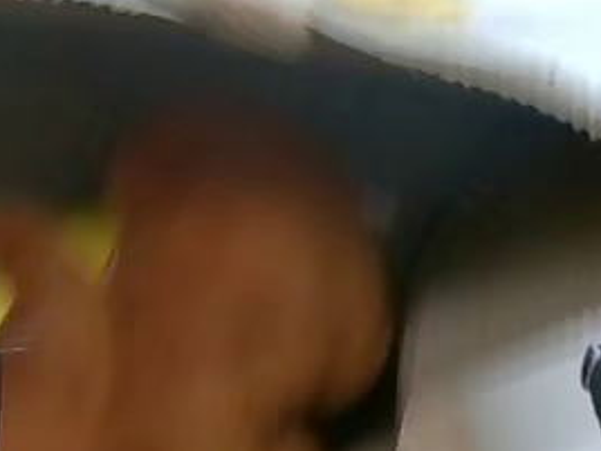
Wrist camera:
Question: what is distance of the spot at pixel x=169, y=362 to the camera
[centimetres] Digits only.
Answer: 15.9

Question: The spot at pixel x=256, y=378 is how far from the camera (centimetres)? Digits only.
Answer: 16.1

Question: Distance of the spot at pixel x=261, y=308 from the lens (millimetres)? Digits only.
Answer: 165

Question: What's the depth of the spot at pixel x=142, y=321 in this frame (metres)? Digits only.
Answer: 0.162

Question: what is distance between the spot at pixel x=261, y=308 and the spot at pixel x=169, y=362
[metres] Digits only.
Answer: 0.020

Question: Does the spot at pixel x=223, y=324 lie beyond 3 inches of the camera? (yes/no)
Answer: yes

